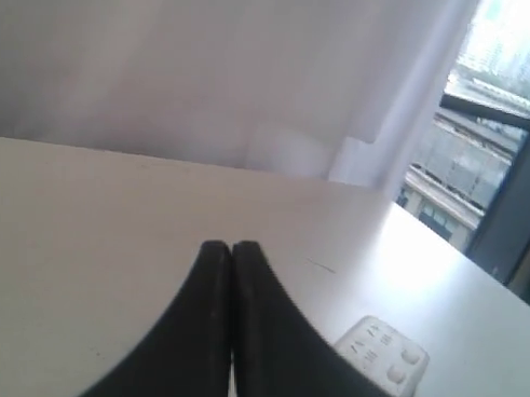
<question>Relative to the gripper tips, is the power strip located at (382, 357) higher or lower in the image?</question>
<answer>lower</answer>
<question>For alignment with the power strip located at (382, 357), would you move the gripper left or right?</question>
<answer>right</answer>
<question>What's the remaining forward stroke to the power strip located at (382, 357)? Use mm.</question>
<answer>250</answer>
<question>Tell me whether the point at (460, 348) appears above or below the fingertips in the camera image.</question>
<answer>below</answer>
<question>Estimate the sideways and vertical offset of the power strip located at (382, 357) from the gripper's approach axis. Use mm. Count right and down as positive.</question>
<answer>129, 253</answer>
